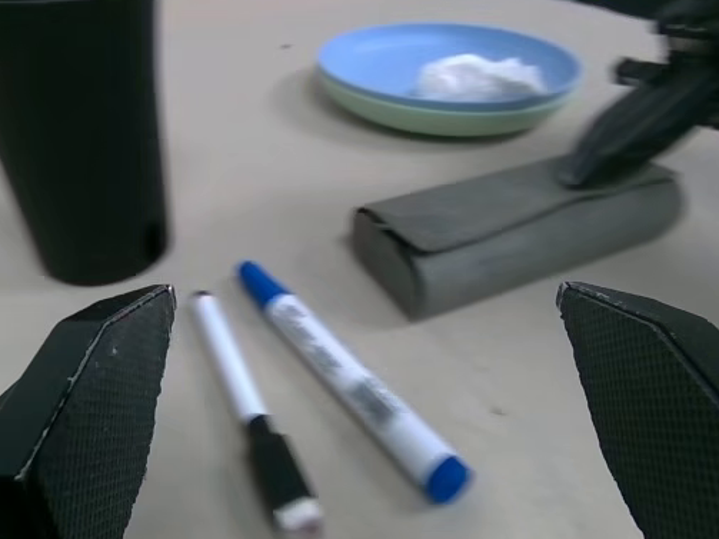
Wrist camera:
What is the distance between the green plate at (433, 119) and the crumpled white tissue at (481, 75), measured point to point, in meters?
0.046 m
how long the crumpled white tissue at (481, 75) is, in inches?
3.1 in
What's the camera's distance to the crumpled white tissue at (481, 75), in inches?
14.2 in
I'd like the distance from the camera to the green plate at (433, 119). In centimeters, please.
35.2 cm
